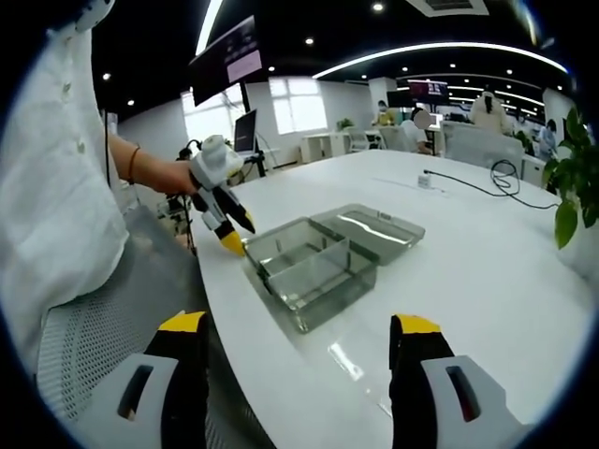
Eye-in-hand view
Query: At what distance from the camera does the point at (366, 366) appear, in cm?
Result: Depth: 14.3 cm.
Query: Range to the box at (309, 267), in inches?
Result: It's about 9.0 in away.
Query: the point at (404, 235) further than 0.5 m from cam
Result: nope
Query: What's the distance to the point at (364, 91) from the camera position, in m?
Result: About 5.414 m from the camera.
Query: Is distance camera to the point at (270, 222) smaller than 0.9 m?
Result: yep
